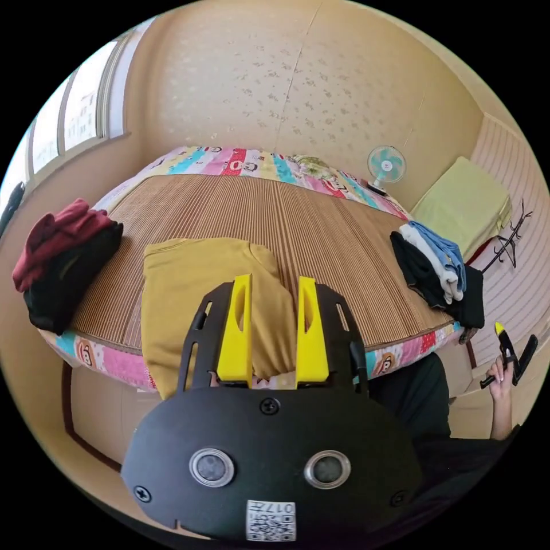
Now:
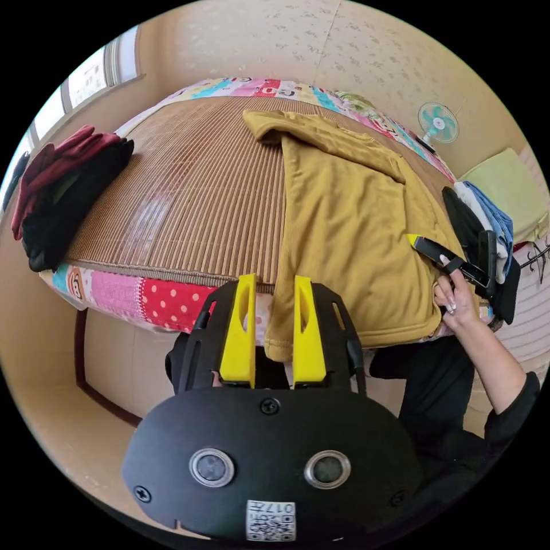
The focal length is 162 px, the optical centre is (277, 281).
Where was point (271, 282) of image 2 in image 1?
hidden
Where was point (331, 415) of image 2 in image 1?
on the gripper
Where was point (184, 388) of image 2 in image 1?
on the gripper
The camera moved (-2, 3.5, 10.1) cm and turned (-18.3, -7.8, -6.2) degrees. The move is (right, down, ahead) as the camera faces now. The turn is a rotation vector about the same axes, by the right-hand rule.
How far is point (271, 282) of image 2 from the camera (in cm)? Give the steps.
Match in image 1: hidden, so can't triangulate
Depth by eye ≈ 17.2 cm
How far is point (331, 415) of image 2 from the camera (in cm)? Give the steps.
Match in image 1: it moves with the camera, so can't triangulate
Depth by eye ≈ 4.2 cm
